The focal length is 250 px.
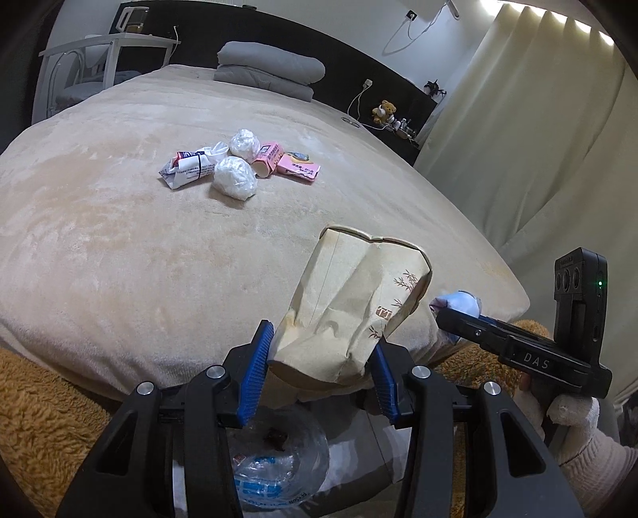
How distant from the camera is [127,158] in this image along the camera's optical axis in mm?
242

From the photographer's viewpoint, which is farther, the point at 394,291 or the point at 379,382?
the point at 394,291

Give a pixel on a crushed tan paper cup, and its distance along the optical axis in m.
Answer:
[355,311], 0.106 m

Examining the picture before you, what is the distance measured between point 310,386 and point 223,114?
62.1 cm

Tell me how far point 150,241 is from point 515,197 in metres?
1.660

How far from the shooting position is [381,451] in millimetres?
573

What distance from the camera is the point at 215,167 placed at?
25.6cm

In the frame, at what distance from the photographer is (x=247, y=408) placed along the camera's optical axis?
0.071 m

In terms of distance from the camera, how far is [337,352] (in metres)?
0.094

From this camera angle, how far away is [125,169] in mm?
229

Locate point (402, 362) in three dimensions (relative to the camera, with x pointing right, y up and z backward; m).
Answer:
(0.032, -0.037, -0.087)

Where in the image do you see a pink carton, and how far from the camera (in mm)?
(267, 157), 328 mm

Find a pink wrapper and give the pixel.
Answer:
[299,171]

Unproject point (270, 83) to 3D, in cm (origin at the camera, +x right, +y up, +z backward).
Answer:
(-30.3, 110.3, -116.2)

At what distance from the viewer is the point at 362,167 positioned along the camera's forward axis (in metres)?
0.627

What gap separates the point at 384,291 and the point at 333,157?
0.509 meters

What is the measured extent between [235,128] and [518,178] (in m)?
1.551

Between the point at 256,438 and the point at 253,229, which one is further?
the point at 256,438

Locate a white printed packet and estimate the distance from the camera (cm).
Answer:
(188, 169), 24.6 cm

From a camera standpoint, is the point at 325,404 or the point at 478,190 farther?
the point at 478,190

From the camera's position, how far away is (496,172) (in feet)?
4.041
